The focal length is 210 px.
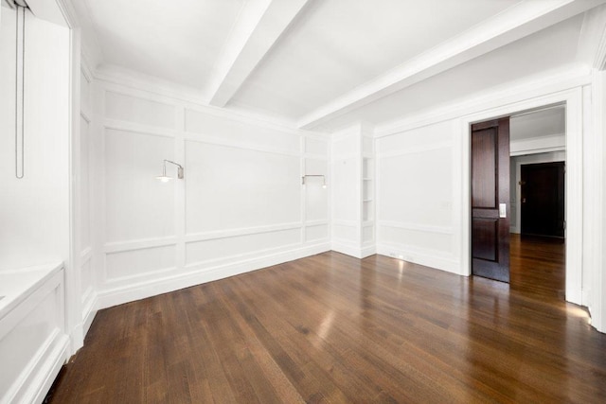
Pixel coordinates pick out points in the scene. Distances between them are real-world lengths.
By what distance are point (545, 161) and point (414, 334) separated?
8173mm

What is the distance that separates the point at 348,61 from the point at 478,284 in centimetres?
360

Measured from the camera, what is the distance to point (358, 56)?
7.86 ft

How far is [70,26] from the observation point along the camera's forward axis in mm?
1764

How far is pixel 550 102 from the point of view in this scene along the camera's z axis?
2.75 meters

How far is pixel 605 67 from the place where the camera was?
2.06 meters

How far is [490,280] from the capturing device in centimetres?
333

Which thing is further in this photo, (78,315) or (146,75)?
(146,75)

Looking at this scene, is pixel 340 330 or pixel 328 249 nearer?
pixel 340 330

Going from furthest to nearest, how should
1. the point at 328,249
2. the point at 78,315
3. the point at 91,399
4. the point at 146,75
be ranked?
the point at 328,249 → the point at 146,75 → the point at 78,315 → the point at 91,399

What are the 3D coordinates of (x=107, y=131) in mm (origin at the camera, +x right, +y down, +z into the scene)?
(-2377, -863, 2613)

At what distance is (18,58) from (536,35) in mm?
4390

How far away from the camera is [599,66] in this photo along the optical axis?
209 centimetres

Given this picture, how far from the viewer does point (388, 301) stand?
8.93ft

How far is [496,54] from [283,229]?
12.6 ft

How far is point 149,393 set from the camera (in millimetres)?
1481

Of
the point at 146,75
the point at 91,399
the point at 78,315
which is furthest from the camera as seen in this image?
the point at 146,75

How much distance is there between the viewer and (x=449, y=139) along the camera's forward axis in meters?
3.70

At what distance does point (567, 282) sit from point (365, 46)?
12.2ft

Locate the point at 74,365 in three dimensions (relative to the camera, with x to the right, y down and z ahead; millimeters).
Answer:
(-1817, 1302, 1708)

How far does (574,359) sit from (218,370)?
112 inches

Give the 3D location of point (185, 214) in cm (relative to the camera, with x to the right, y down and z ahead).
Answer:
(-173, 18, 315)

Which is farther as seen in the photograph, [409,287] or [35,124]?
[409,287]
